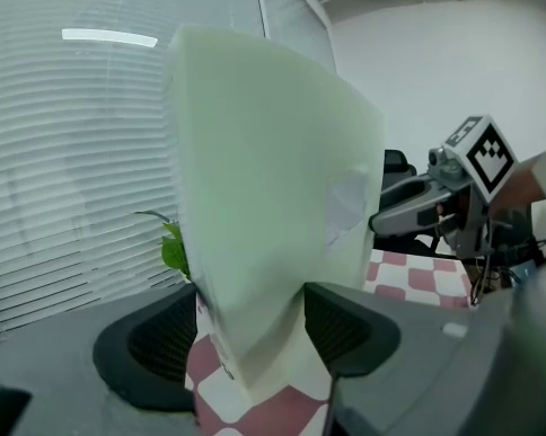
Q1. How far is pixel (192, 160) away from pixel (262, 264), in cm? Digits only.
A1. 5.5

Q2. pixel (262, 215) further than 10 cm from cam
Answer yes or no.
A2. No.

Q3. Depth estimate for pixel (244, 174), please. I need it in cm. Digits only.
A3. 6.2

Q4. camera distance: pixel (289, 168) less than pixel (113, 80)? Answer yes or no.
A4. Yes.

